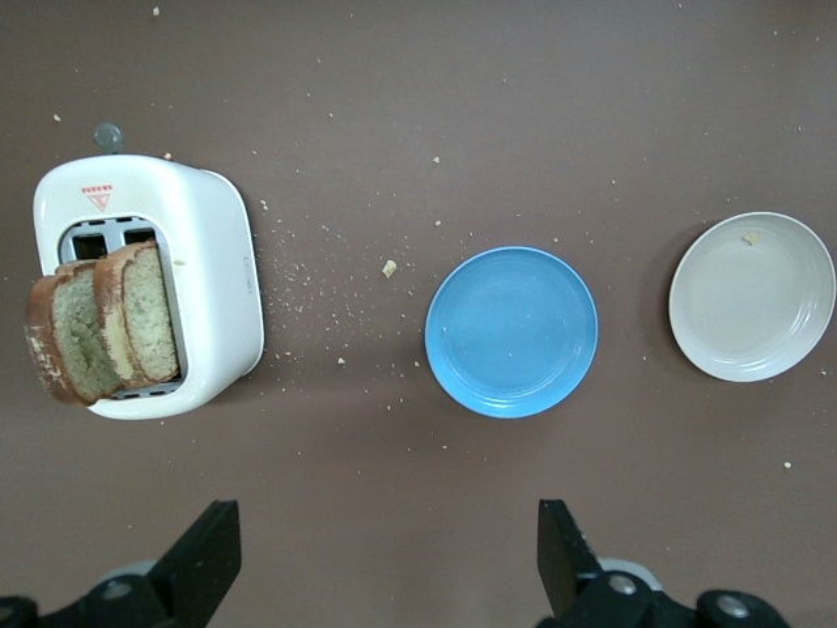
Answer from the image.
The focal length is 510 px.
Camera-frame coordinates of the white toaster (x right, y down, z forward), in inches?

(-10.1, -3.7, 15.8)

